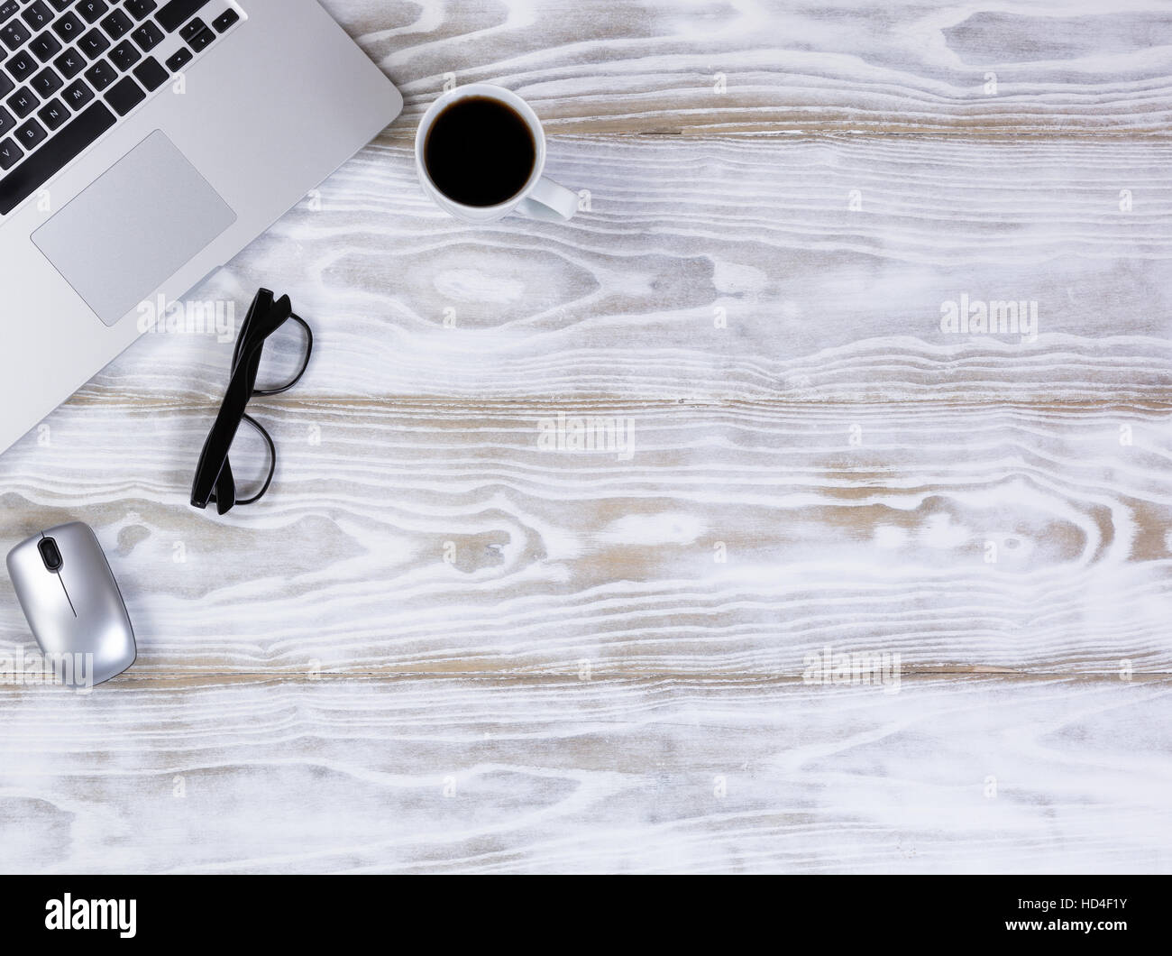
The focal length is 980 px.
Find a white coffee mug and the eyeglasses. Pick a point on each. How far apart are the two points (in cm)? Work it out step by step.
White coffee mug: at (534, 188), depth ≈ 59.0 cm
Eyeglasses: at (238, 399), depth ≈ 62.3 cm
Difference across the image ≈ 22.6 cm
Depth difference = 62.3 − 59.0 = 3.3 cm
Distance = √(difference across the image² + depth difference²) = √(22.6² + 3.3²) = 22.8 cm
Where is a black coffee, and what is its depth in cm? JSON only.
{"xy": [480, 151], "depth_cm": 60.9}
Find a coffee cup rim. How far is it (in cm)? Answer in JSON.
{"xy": [493, 96], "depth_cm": 59.9}
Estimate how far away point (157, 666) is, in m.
0.657
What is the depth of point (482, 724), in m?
0.668
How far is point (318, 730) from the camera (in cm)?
66.2
